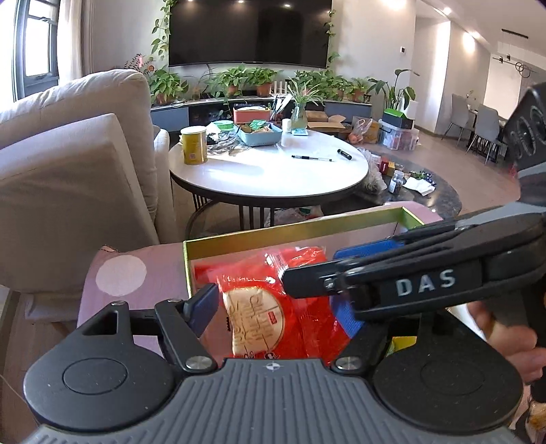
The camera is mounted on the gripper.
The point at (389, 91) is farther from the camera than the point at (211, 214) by 1.24 meters.
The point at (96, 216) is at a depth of 0.34 meters.
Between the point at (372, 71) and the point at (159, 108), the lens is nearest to the point at (159, 108).
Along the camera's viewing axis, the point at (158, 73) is 1.66 meters out.
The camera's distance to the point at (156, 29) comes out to 1.50 meters.
